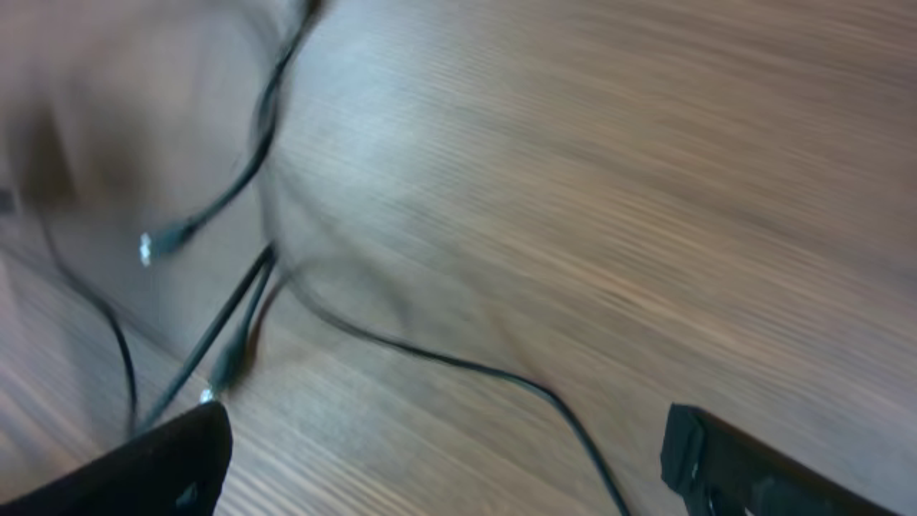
What distance is the small plug at column 164, row 242 from the robot's fingertips?
A) 9.8 inches
B) 4.7 inches
Answer: A) 9.8 inches
